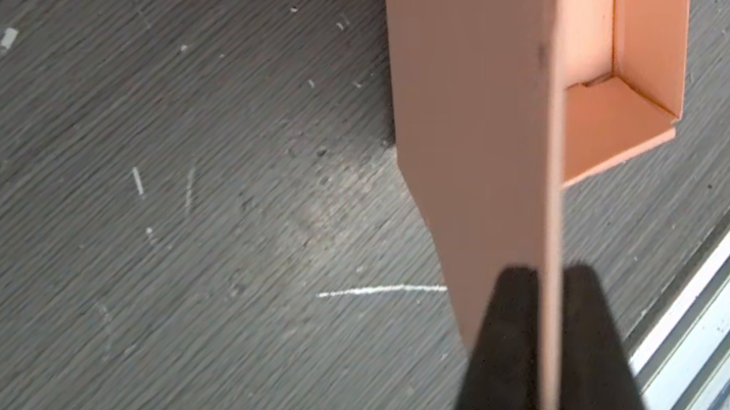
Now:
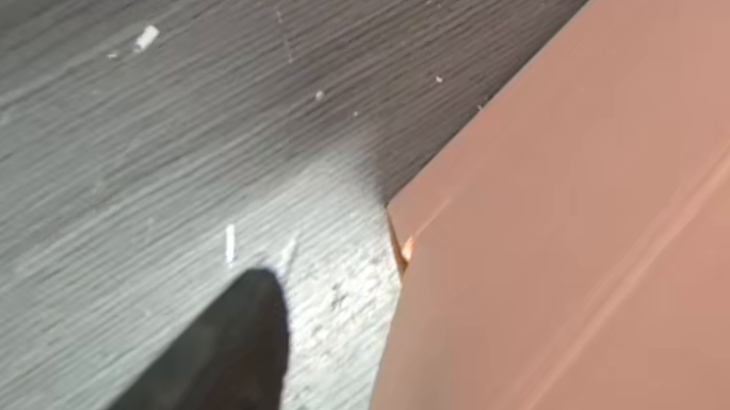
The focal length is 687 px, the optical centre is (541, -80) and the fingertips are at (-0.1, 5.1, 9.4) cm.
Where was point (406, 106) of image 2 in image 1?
[268, 39]
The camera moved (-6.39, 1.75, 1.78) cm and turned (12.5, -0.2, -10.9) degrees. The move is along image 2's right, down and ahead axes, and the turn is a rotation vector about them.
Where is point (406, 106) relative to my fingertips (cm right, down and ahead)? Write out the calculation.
In image 1: (268, 39)
Lens distortion: small
Without the rotation = (268, 39) rotated by (-12.5, 0.2, 10.9) degrees = (222, 142)
Parallax in x = 222 − 406 = -184 px
Pixels from centre = 222 − 541 = -319 px
Depth = (focal length × move right − pixels from centre × move ahead) ÷ parallax = (687 × (-6.39) − (-319) × 1.78) ÷ (-184) = (-4389.93 − (-567.82)) ÷ (-184) = -3822.11 ÷ (-184) = 20.8 cm
Right of the camera ≈ -4.1 cm
Down from the camera ≈ 5.3 cm
From the fingertips = (right, down, depth) − fingertips = (-4.1, 5.3, 20.8) − (-0.1, 5.1, 9.4) = (-4.0, 0.2, 11.4) cm
Between the fingers? no
